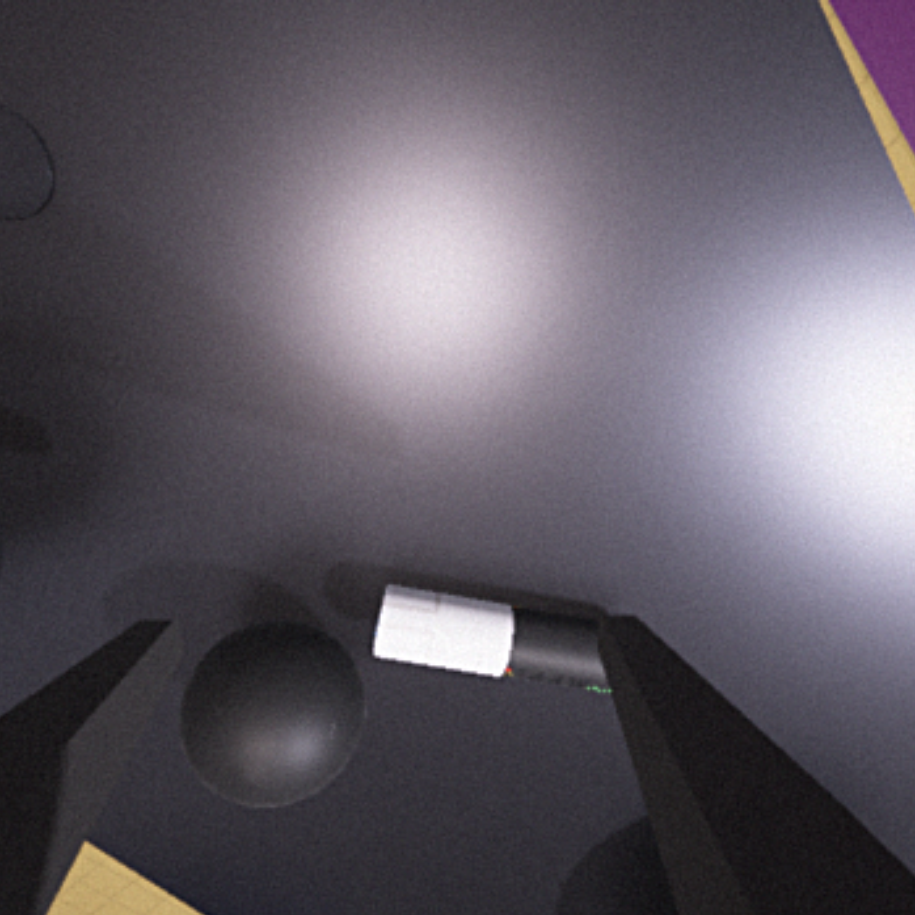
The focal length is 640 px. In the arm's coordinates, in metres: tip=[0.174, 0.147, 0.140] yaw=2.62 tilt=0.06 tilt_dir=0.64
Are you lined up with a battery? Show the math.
Battery: pixel (488, 638)
Where the gripper would land: (411, 506)
Offset right in the picture ≈ 0.020 m
Offset up in the picture ≈ -0.029 m
Picture right, in the arm's axes = (cos(yaw), sin(yaw)) = (cos(2.62), sin(2.62)) = (-0.867, 0.498)
Picture up, in the arm's axes = (-sin(yaw), cos(yaw)) = (-0.498, -0.867)
Move = offset right · picture right + offset up · picture up = 0.020 · (-0.867, 0.498) + (-0.029) · (-0.498, -0.867) = (-0.003, 0.035) m
New position = tip + move = (0.174, 0.147) + (-0.003, 0.035) = (0.171, 0.182) m
Distance to move = √((-0.003)² + 0.035²) = 0.035 m
Lined up (within 0.02 m)? 0.035 ≥ 0.02, so no
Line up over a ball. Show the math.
Ball: pixel (271, 714)
Where the gripper would land: (411, 506)
Offset right in the picture ≈ -0.029 m
Offset up in the picture ≈ -0.033 m
Picture right, in the arm's axes = (cos(yaw), sin(yaw)) = (cos(2.62), sin(2.62)) = (-0.867, 0.498)
Picture up, in the arm's axes = (-sin(yaw), cos(yaw)) = (-0.498, -0.867)
Move = offset right · picture right + offset up · picture up = -0.029 · (-0.867, 0.498) + (-0.033) · (-0.498, -0.867) = (0.042, 0.014) m
New position = tip + move = (0.174, 0.147) + (0.042, 0.014) = (0.216, 0.161) m
Distance to move = √(0.042² + 0.014²) = 0.044 m
Lined up before the move (within 0.02 m)? 0.044 ≥ 0.02, so no
